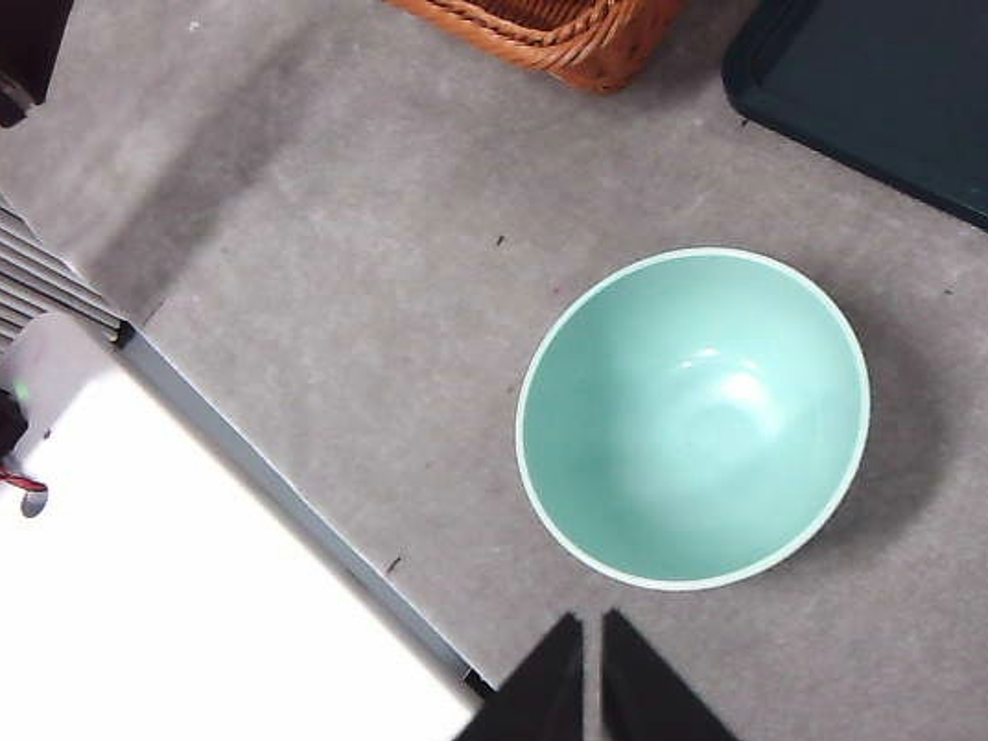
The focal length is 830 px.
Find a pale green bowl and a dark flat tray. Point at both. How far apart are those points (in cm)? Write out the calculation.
Pale green bowl: pixel (693, 415), depth ≈ 33.0 cm
Dark flat tray: pixel (979, 120), depth ≈ 32.5 cm
Offset in the image plane ≈ 15.9 cm
Depth offset = 33.0 − 32.5 = 0.5 cm
Straight-line distance = √(offset in the image plane² + depth offset²) = √(15.9² + 0.5²) = 15.9 cm
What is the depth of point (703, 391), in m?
0.330
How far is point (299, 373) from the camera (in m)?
0.413
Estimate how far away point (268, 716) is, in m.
0.361
